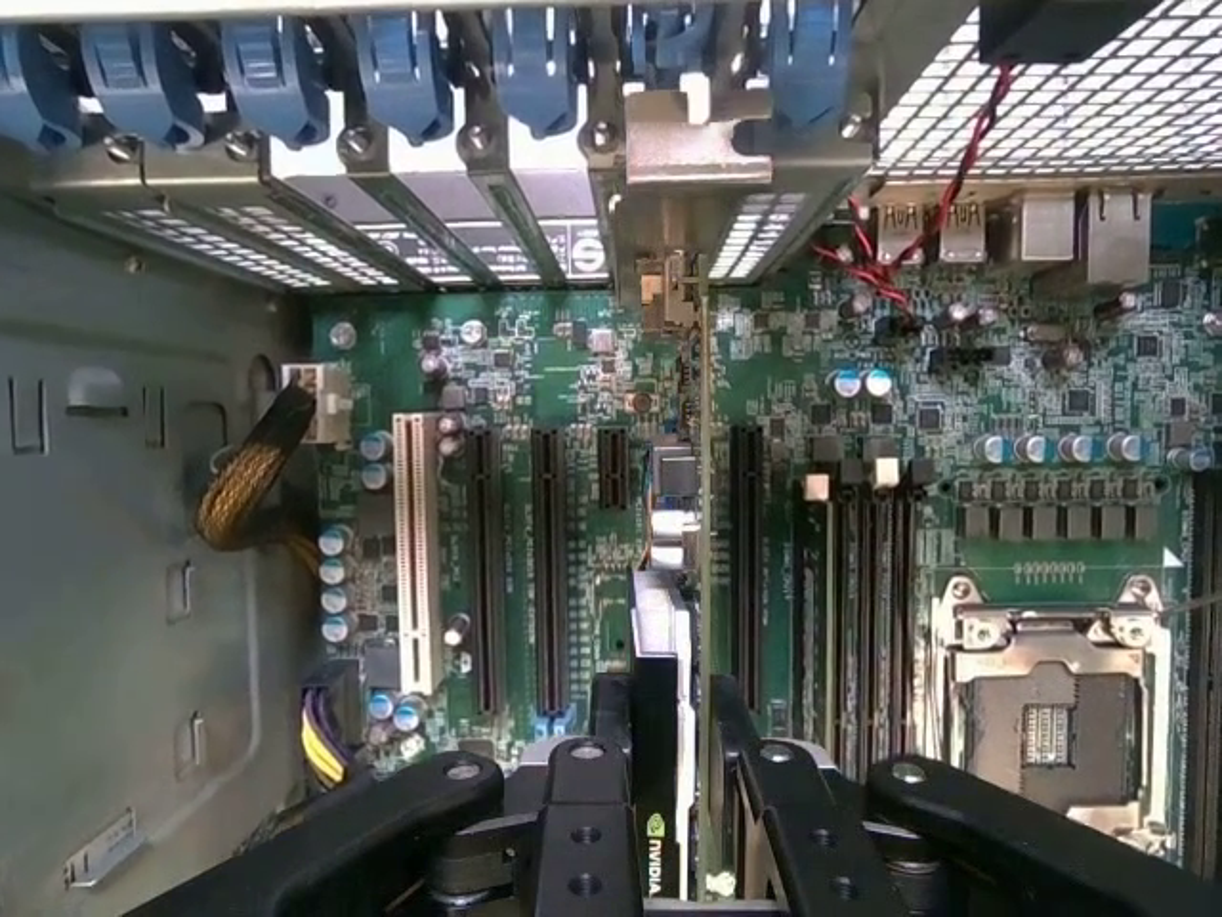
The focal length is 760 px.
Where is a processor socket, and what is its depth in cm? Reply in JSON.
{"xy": [1041, 717], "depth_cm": 23.5}
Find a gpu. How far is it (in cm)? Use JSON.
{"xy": [665, 631], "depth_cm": 15.2}
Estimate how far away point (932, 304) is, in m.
0.228
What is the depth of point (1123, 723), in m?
0.234
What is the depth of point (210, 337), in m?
0.194
